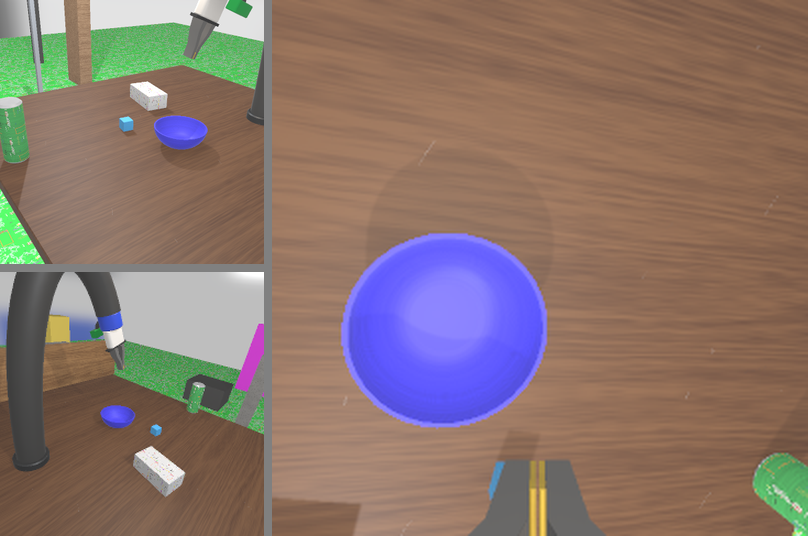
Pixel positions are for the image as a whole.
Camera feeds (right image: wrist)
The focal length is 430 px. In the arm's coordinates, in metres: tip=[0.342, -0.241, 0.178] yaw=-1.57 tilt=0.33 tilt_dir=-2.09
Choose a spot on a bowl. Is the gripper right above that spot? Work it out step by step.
Bowl: at (445, 331)
Going straight down, the gripper lands at: (453, 311)
Offset right in the image ≈ -0.007 m
Offset up in the image ≈ -0.014 m
Image right, in the arm's axes = (cos(yaw), sin(yaw)) = (cos(-1.57), sin(-1.57)) = (0.001, -1.000)
Image up, in the arm's axes = (-sin(yaw), cos(yaw)) = (1.000, 0.001)
Move = offset right · image right + offset up · image up = -0.007 · (0.001, -1.000) + (-0.014) · (1.000, 0.001) = (-0.014, 0.007) m
New position = tip + move = (0.342, -0.241) + (-0.014, 0.007) = (0.328, -0.234) m
Distance to move = √((-0.014)² + 0.007²) = 0.016 m
Lined up (within 0.02 m)? 0.016 < 0.02, so yes
